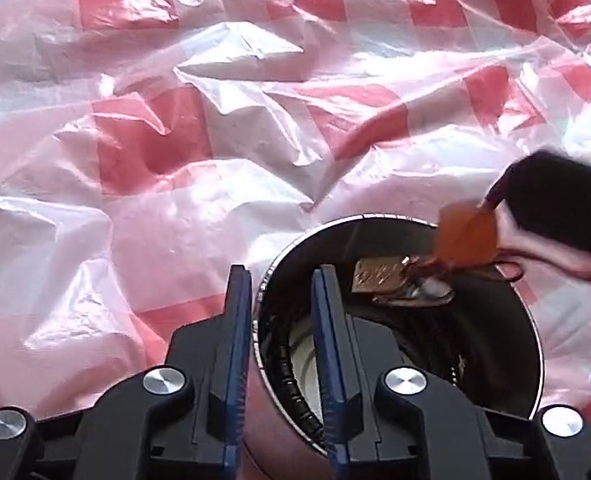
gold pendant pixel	column 384, row 276
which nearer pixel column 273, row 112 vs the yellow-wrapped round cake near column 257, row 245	no yellow-wrapped round cake in this image
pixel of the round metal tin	column 518, row 343
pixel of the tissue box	not in the image
